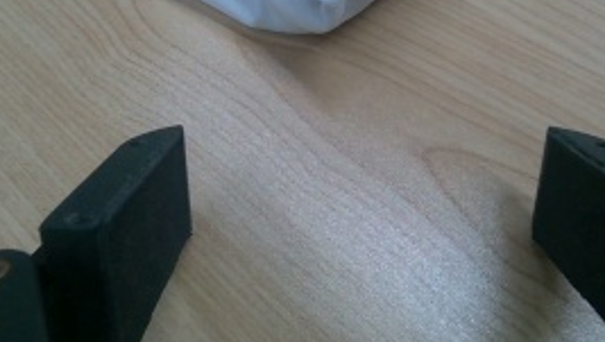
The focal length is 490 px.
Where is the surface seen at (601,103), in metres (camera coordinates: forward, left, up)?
(0.117, -0.073, 0.017)

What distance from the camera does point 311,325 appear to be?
97 millimetres

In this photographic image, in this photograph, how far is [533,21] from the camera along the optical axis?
0.13m

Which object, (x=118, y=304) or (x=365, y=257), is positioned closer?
(x=118, y=304)

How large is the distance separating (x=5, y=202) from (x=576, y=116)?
13.3 cm

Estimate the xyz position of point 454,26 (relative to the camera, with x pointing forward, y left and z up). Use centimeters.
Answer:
(12.9, -4.1, 3.9)

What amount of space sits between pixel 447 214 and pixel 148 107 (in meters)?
0.07

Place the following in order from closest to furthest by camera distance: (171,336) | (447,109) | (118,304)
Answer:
(118,304)
(171,336)
(447,109)

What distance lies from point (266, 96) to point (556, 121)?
7.0 centimetres

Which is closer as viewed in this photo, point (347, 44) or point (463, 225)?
point (463, 225)

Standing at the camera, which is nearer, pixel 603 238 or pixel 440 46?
pixel 603 238

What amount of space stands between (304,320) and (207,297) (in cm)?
2.0

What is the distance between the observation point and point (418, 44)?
0.13m

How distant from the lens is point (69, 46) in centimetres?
12.9

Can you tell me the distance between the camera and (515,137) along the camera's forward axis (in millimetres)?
113

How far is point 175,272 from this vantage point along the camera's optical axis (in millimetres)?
103

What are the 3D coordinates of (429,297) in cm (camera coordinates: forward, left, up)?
(9.8, -2.5, -2.5)

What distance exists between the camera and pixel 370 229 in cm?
10.5

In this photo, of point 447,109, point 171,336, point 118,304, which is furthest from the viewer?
point 447,109

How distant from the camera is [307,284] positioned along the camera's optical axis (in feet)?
0.33

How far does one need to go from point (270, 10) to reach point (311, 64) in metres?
0.02

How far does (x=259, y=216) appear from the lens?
0.350 feet

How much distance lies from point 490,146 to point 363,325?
5.0 centimetres
